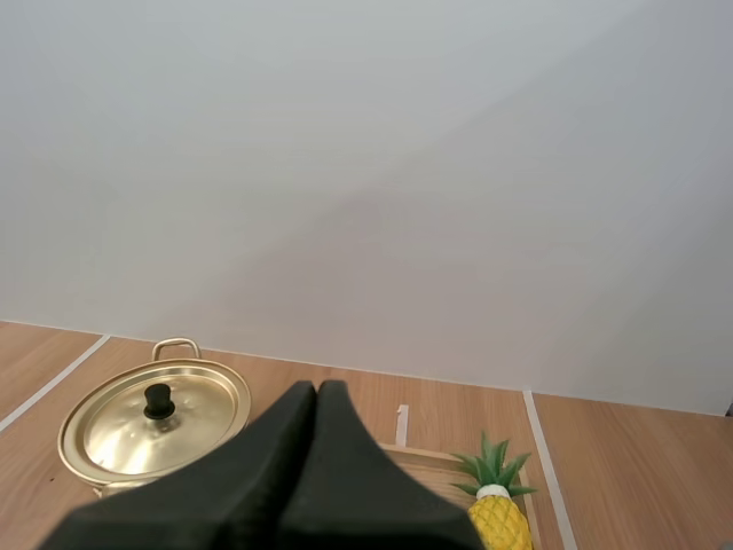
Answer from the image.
Operator: The pineapple — depth?
Robot: By my estimate, the pineapple is 36.7 cm from the camera.
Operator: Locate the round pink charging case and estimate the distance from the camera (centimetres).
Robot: I can't find the round pink charging case in this picture.
Operator: What is the distance between the spot at pixel (x=213, y=25) and the spot at pixel (x=322, y=38), measured point to point?
Robot: Taking depth into account, the spot at pixel (x=213, y=25) and the spot at pixel (x=322, y=38) are 11.5 cm apart.
Operator: What's the spatial distance between the spot at pixel (x=568, y=266) and the spot at pixel (x=96, y=198)?
Robot: Measured point to point, the spot at pixel (x=568, y=266) and the spot at pixel (x=96, y=198) are 59.1 cm apart.
Operator: Give a pixel on the lidded pot, and its distance along the optical axis in centimetres.
Robot: (x=155, y=418), 42.0 cm
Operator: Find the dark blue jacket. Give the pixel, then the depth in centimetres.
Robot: I don't see the dark blue jacket anywhere in the frame.
